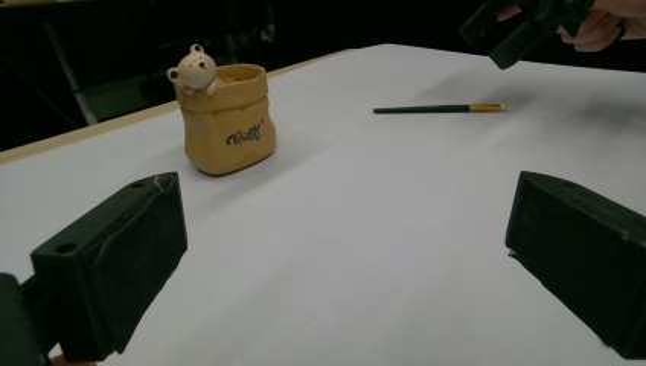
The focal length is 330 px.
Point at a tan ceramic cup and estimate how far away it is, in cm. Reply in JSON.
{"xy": [229, 130], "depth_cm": 27.4}
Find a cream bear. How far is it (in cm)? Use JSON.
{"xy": [191, 75], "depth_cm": 23.9}
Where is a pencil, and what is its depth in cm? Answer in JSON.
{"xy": [450, 109], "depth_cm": 38.6}
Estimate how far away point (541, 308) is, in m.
0.170
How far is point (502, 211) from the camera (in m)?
0.235
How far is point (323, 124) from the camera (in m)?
0.374
